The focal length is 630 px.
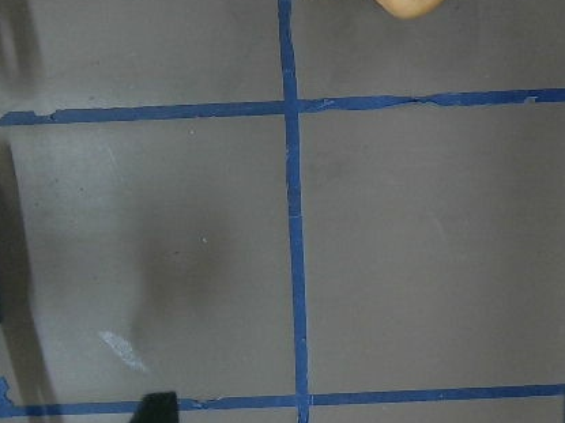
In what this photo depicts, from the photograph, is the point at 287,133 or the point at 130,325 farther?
the point at 130,325

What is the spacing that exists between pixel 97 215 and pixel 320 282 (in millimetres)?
179

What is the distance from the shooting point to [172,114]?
1.548 ft

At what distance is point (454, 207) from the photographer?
0.477 metres

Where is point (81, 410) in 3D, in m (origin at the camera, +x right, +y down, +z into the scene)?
(-0.164, 0.162, 0.537)

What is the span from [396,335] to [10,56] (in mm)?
360

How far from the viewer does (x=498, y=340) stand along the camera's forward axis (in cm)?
50.2

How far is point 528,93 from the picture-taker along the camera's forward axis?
452mm

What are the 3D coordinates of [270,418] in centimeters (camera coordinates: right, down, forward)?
(-1.0, 16.9, 53.0)

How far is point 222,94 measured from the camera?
0.466 metres

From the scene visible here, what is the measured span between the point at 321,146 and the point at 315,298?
0.398 feet

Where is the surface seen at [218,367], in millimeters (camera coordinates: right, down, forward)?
(-51, 125, 521)

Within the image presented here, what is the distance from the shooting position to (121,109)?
1.552 ft

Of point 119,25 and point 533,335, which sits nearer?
point 119,25

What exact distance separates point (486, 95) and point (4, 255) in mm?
387

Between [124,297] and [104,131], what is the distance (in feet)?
0.431

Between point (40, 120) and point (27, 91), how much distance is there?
2.2cm

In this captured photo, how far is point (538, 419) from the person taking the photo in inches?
20.33

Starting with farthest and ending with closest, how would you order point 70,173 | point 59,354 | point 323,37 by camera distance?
point 59,354 → point 70,173 → point 323,37

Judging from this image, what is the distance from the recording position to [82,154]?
19.03 inches

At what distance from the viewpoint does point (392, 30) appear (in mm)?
447

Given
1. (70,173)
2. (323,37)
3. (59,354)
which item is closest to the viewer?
(323,37)

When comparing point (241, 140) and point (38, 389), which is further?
point (38, 389)
